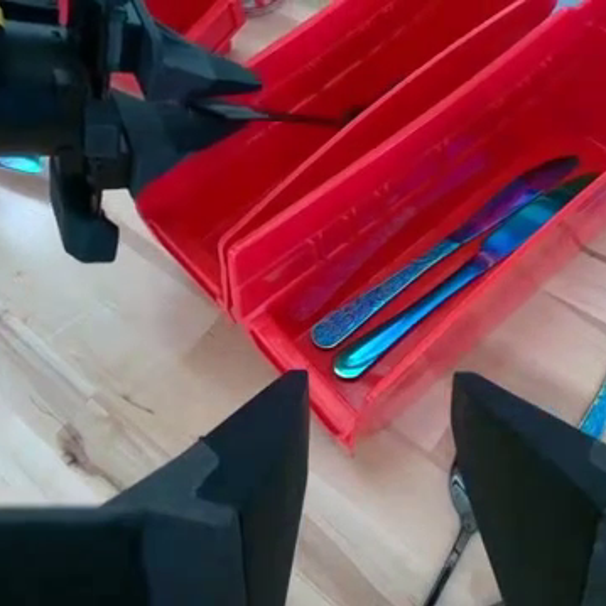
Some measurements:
[INFO] required lateral move for the red bin at pixel 483,86: Right.
[INFO] the slim utensil at pixel 338,326 sideways correction: 0.9 cm to the left.
[INFO] finger-to-knife at pixel 367,348 gap: 22.8 cm.
[INFO] the slim utensil at pixel 338,326 offset from the fingertips along pointing direction: 22.3 cm.
